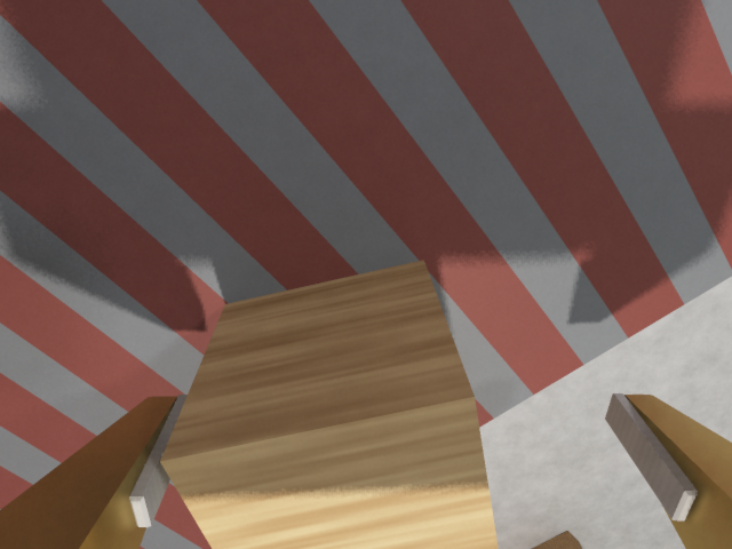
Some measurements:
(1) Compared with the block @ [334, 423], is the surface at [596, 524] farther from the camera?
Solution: Yes.
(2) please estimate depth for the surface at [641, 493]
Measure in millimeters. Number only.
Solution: 1501
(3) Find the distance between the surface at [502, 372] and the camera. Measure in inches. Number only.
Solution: 4.5
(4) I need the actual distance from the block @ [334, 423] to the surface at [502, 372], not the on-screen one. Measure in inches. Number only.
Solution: 2.4
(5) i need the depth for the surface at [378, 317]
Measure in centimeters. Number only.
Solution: 8.3
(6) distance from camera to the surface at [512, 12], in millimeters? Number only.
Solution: 79
